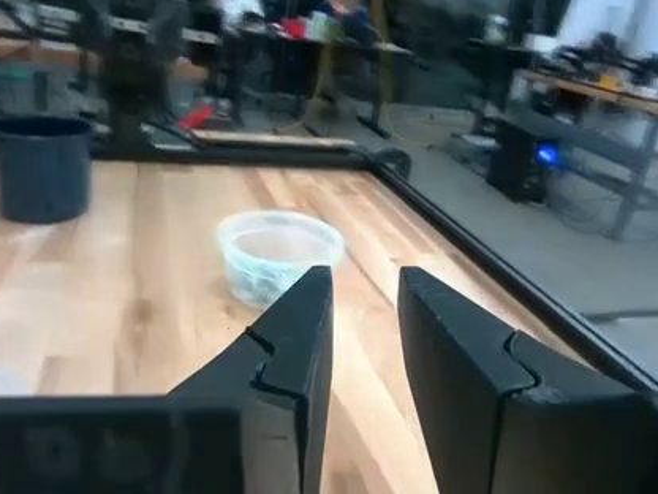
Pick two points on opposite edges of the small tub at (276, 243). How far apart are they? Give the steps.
Actual size ≈ 9.4 cm
Edges: (226, 274), (316, 220)
Size in pixels = sqrt((316 - 226)^2 + (274 - 220)^2) = 105 px
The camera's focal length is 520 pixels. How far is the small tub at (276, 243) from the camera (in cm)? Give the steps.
Distance from the camera = focal length * actual size / size in pixels = 520 * 9.4 / 105 = 46.6 cm
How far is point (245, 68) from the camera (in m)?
3.669
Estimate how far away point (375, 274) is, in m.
0.510
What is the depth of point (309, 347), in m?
0.072
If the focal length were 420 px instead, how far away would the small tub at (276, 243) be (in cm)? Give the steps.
Distance from the camera = focal length * actual size / size in pixels = 420 * 9.4 / 105 = 37.6 cm
